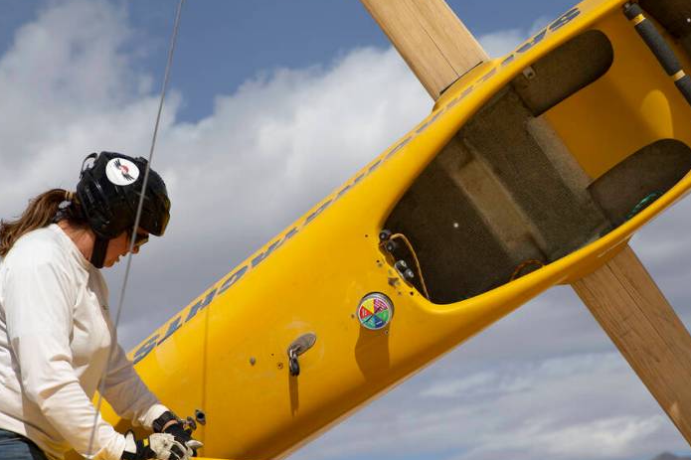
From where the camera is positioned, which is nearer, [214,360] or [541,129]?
[214,360]

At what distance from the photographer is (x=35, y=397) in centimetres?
269

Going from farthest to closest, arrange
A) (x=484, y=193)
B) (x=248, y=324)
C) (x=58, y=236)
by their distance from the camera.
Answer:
(x=484, y=193)
(x=248, y=324)
(x=58, y=236)

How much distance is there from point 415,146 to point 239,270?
43.7 inches

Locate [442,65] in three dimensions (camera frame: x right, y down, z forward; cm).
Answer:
(63, -106, 604)

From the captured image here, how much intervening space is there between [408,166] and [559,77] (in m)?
1.35

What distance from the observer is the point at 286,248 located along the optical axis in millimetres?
4710

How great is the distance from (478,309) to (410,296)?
0.36 metres

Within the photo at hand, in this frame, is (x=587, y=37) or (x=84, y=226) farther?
(x=587, y=37)

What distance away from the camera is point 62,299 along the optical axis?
9.30 ft

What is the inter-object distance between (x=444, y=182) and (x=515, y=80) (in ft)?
2.51

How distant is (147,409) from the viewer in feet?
11.7

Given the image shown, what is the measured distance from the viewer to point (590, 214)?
17.9ft

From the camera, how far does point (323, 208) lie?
16.0ft

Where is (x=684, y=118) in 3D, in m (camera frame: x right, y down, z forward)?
(1.89, -0.62, 5.19)

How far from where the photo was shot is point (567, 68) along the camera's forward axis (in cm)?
548

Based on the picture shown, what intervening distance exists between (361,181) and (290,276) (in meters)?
0.64

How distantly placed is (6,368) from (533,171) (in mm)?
3479

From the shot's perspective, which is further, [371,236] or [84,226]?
[371,236]

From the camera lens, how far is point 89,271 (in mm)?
3118

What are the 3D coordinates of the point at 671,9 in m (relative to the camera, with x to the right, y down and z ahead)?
(1.88, -1.27, 5.38)

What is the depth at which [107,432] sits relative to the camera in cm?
284

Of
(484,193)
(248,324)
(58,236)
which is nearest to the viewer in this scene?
(58,236)
